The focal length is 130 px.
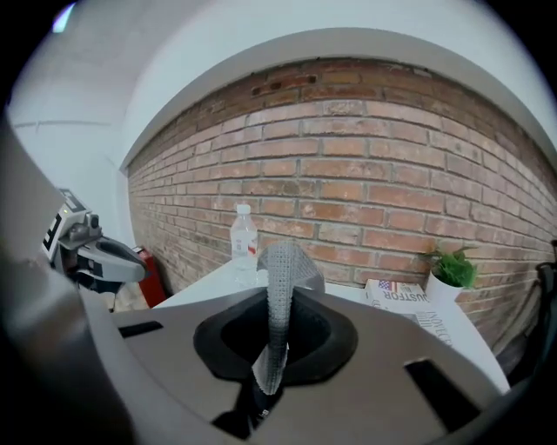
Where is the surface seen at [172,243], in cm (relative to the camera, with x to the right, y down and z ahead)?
(-71.6, 14.8, 73.1)

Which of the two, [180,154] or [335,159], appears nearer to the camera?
[335,159]

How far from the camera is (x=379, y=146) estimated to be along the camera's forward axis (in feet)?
0.859

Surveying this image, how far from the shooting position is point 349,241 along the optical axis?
33.4cm

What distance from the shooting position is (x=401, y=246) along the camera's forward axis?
0.916ft

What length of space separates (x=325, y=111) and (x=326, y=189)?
0.226 m

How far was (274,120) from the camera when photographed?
1.151 ft

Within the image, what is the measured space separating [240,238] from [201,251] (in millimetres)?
440

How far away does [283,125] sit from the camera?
344 millimetres

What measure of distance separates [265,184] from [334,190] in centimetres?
20.8

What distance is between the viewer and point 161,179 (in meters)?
0.685

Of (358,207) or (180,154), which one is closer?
(358,207)

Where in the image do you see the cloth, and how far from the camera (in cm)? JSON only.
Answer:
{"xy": [280, 288], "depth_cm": 7.9}

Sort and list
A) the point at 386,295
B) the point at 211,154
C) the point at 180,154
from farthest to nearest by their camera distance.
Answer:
the point at 180,154
the point at 211,154
the point at 386,295

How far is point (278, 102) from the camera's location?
0.332m

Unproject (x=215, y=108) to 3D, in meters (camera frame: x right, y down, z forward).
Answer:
(-0.277, -0.489, 0.426)

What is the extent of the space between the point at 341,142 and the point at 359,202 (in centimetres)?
16.6

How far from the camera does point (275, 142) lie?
364 millimetres
